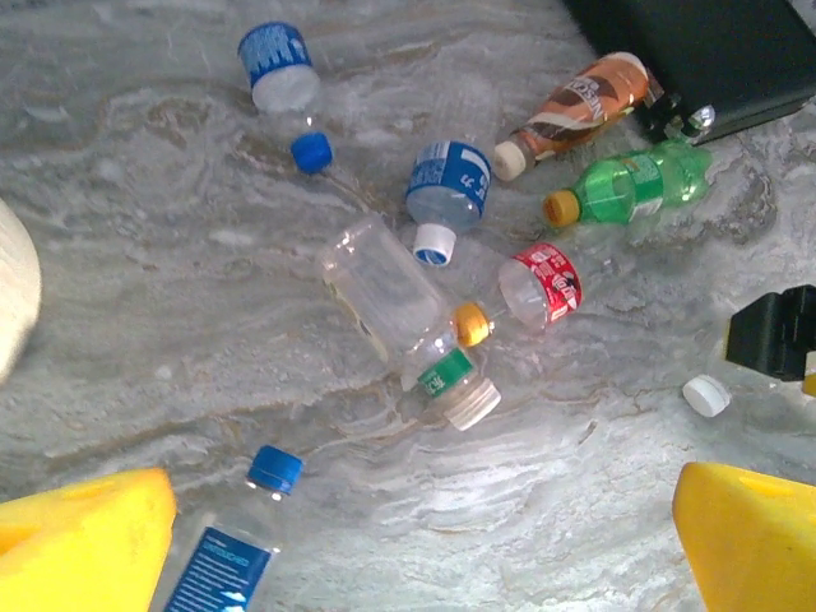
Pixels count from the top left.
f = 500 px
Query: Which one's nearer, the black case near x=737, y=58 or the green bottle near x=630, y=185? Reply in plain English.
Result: Looks like the green bottle.
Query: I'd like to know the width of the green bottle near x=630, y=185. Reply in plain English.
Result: I'd say 53 mm.
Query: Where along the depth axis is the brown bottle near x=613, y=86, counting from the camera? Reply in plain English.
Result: Somewhere near 443 mm.
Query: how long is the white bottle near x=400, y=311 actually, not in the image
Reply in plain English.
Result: I'd guess 161 mm.
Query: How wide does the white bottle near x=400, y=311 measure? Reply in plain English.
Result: 60 mm wide.
